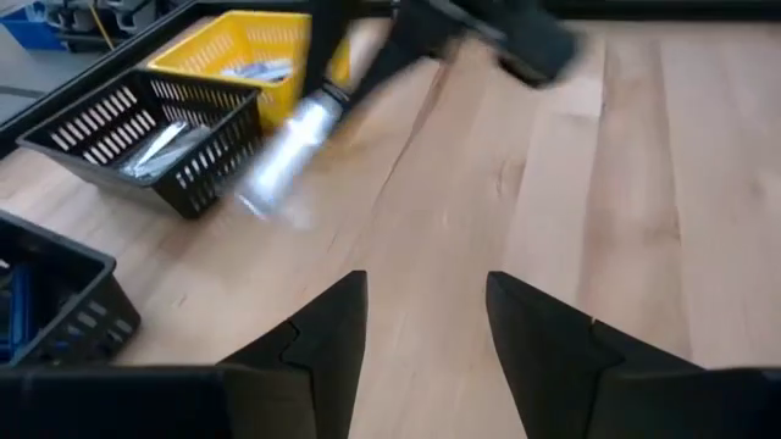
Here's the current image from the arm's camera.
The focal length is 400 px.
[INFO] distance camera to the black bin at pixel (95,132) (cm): 33
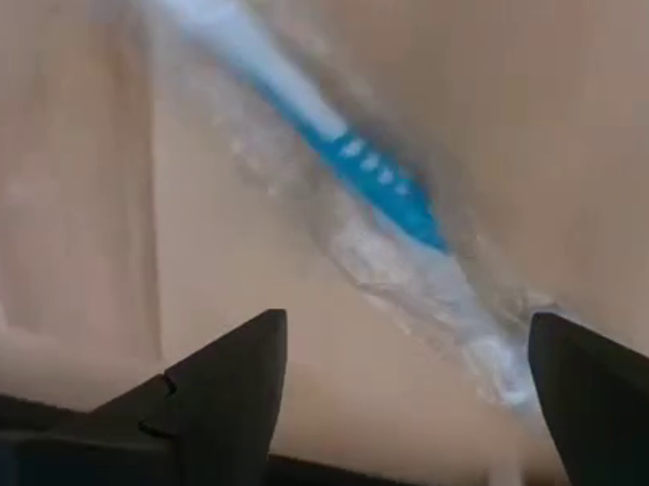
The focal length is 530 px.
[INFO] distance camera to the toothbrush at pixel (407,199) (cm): 11
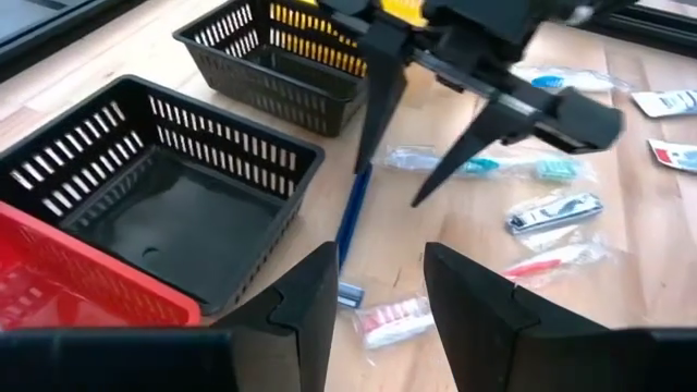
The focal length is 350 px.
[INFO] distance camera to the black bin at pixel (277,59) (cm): 35
